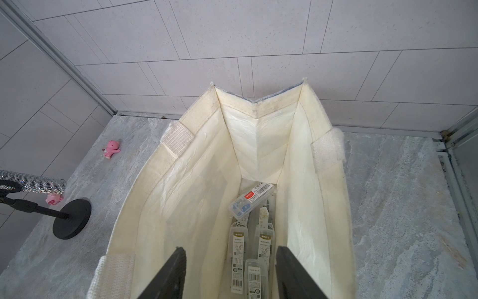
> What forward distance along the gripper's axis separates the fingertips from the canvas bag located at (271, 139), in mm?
Roughly 211 millimeters.
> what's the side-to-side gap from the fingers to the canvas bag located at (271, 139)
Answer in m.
Estimate: 0.067 meters to the right.
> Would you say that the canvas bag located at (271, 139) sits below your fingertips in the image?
No.
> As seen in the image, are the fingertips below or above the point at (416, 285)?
The fingertips appear above the point at (416, 285) in the image.
